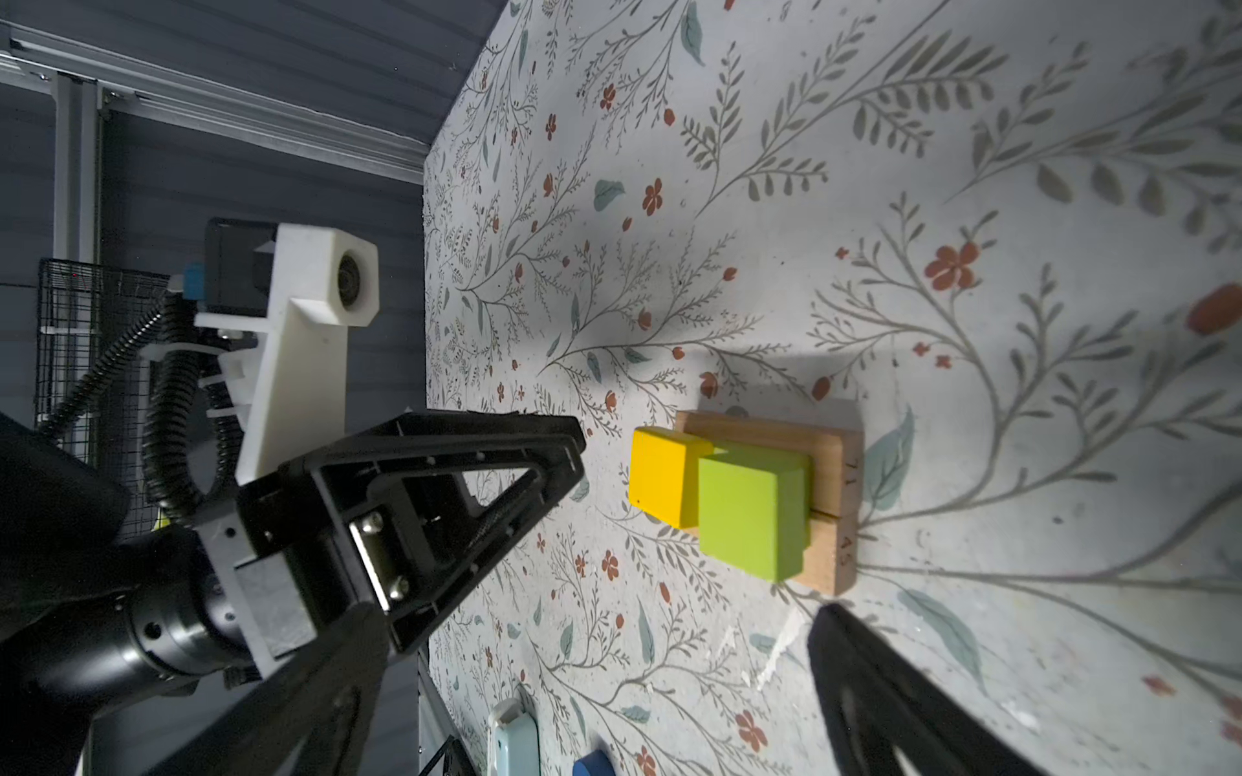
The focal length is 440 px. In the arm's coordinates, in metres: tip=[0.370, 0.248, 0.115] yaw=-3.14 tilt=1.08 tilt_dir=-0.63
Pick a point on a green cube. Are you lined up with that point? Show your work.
Green cube: pixel (752, 480)
Going straight down, the gripper lands at: (761, 572)
Gap right in the picture ≈ -0.002 m
Gap up in the picture ≈ 0.024 m
Picture right, in the arm's axes = (cos(yaw), sin(yaw)) = (cos(-3.14), sin(-3.14)) = (-1.000, -0.002)
Picture up, in the arm's axes = (-sin(yaw), cos(yaw)) = (0.002, -1.000)
Move = gap right * picture right + gap up * picture up = -0.002 * (-1.000, -0.002) + 0.024 * (0.002, -1.000) = (0.002, -0.024) m
Target = tip + move = (0.370, 0.248) + (0.002, -0.024) = (0.372, 0.224) m
Length of the move = sqrt(0.002^2 + (-0.024)^2) = 0.024 m
Lined up (within 0.02 m)? 0.024 >= 0.02, so no
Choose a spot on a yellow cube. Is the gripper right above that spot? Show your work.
Yellow cube: pixel (666, 454)
Going straight down, the gripper lands at: (761, 572)
Gap right in the picture ≈ -0.039 m
Gap up in the picture ≈ 0.029 m
Picture right, in the arm's axes = (cos(yaw), sin(yaw)) = (cos(-3.14), sin(-3.14)) = (-1.000, -0.002)
Picture up, in the arm's axes = (-sin(yaw), cos(yaw)) = (0.002, -1.000)
Move = gap right * picture right + gap up * picture up = -0.039 * (-1.000, -0.002) + 0.029 * (0.002, -1.000) = (0.039, -0.029) m
Target = tip + move = (0.370, 0.248) + (0.039, -0.029) = (0.409, 0.219) m
Length of the move = sqrt(0.039^2 + (-0.029)^2) = 0.049 m
Lined up (within 0.02 m)? 0.049 >= 0.02, so no
